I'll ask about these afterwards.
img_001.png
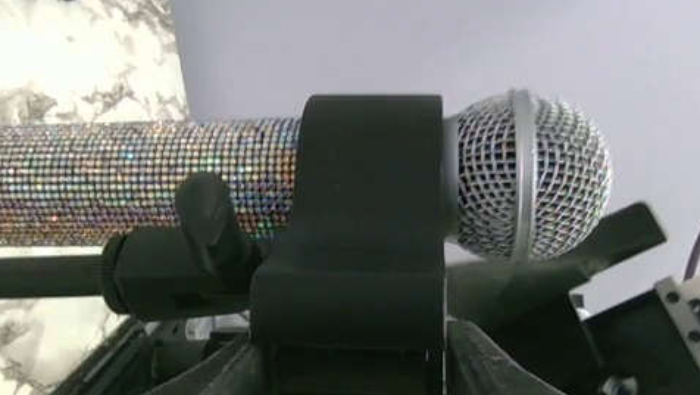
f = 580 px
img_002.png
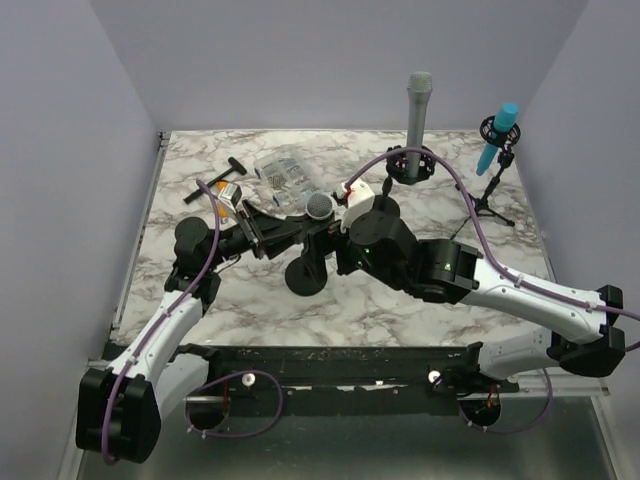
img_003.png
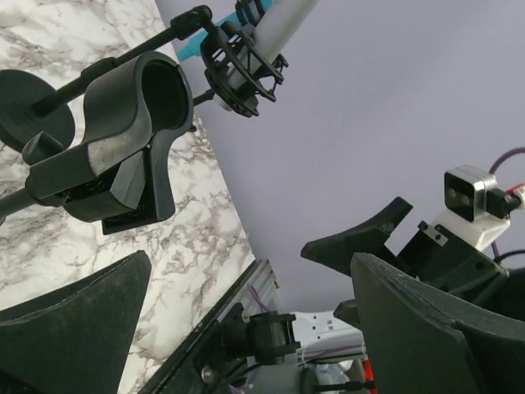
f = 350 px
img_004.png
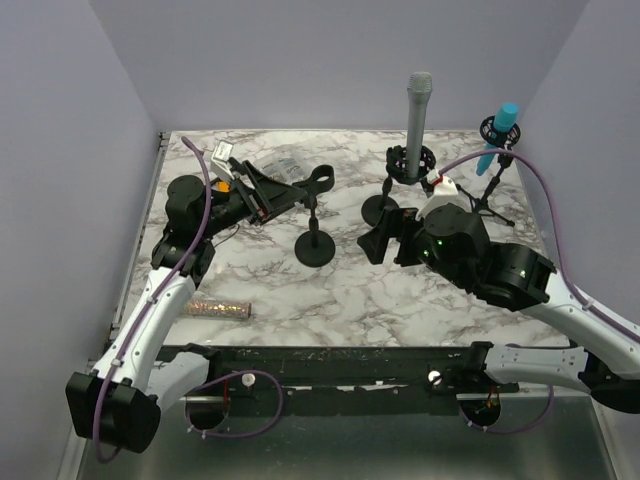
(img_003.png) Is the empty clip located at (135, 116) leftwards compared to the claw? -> yes
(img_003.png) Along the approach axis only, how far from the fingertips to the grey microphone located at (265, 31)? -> 269mm along the approach axis.
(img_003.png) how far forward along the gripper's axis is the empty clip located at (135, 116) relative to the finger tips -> 58mm ahead.
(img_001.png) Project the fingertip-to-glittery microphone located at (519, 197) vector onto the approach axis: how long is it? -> Looks like 27mm.
